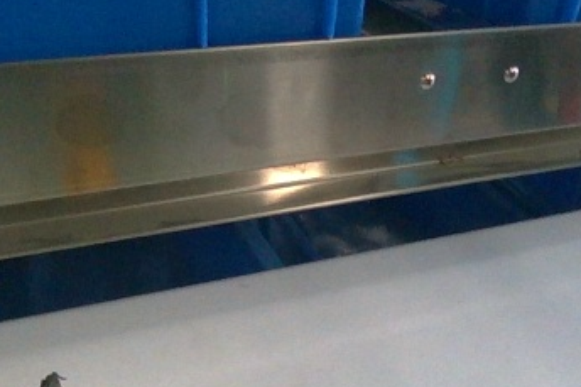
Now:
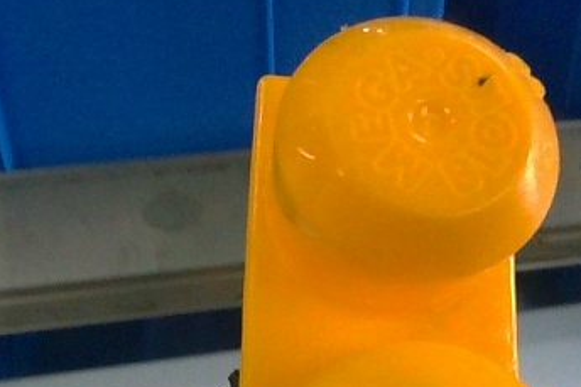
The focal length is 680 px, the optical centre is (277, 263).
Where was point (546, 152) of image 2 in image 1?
moved
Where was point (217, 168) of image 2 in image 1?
[140, 69]
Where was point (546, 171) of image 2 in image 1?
moved
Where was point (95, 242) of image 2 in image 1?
[0, 159]
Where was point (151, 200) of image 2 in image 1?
[65, 108]
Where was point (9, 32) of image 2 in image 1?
out of view
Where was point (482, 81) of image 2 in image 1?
moved
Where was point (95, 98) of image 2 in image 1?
out of view
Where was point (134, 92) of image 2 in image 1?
out of view
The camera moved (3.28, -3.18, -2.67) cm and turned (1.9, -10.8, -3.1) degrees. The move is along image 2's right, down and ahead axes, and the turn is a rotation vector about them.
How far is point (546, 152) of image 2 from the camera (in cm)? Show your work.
In image 1: it moved, so can't triangulate
Depth by eye: about 6.3 cm
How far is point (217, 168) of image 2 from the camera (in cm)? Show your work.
In image 1: (140, 69)
Lens distortion: small
Without the rotation = (140, 69) rotated by (-1.9, 10.8, 3.1) degrees = (280, 93)
Parallax in y = 93 - 168 = -75 px
Pixels from centre = 93 - 263 = -170 px
Depth = (focal length * move down - pixels from centre * move ahead) / parallax = (680 * (-3.18) - (-170) * (-2.67)) / (-75) = (-2162.4 - 453.9) / (-75) = -2616.3 / (-75) = 34.9 cm
